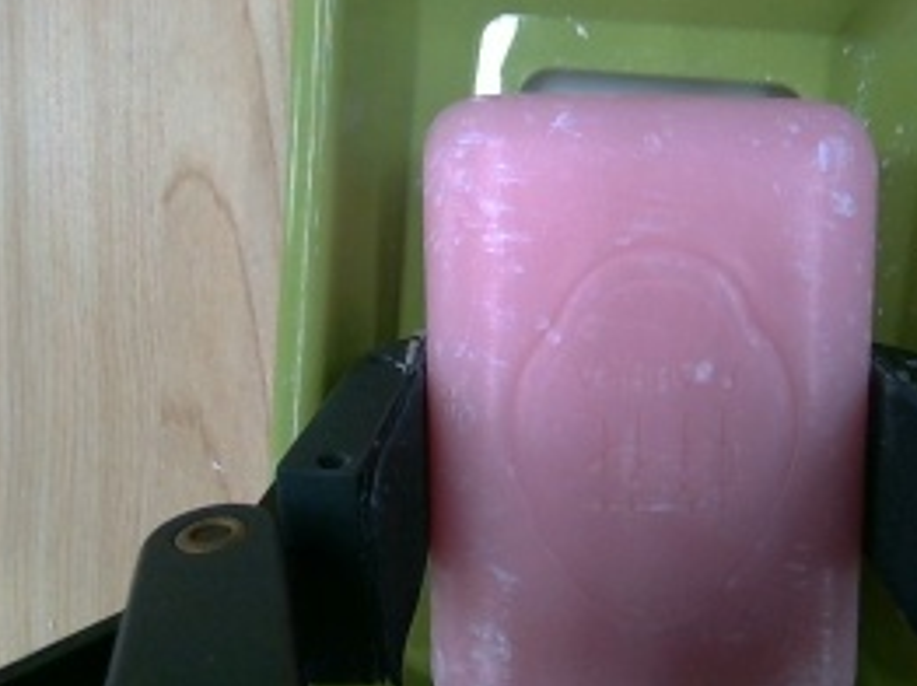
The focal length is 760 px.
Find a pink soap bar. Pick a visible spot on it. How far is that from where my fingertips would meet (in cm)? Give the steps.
Where the fingertips would meet: pixel (632, 428), depth ≈ 11.2 cm
Pink soap bar: pixel (649, 222), depth ≈ 7.3 cm
Ahead = object depth − fingertip depth = 7.3 − 11.2 = -3.9 cm
Right of the fingertips ≈ -0.2 cm
Down from the fingertips ≈ -2.2 cm
Distance = √(ahead² + right² + down²) = √((-3.9)² + (-0.2)² + (-2.2)²) = 4.5 cm
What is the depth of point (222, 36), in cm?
13.0
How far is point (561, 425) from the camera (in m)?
0.08
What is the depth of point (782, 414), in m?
0.08
